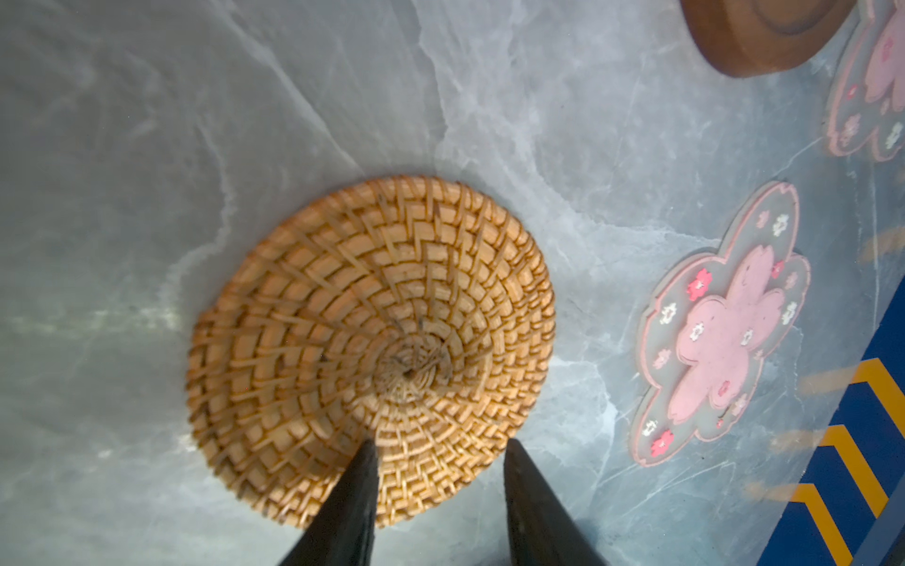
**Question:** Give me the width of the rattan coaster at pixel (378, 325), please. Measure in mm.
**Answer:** approximately 104 millimetres

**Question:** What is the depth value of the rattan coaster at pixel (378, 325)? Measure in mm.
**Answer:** approximately 87 millimetres

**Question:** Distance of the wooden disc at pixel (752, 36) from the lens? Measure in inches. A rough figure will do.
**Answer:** approximately 4 inches

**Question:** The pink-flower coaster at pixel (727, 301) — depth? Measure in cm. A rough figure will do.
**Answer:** approximately 17 centimetres

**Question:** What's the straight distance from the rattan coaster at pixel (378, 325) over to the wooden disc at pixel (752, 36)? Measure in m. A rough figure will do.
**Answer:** approximately 0.15 metres

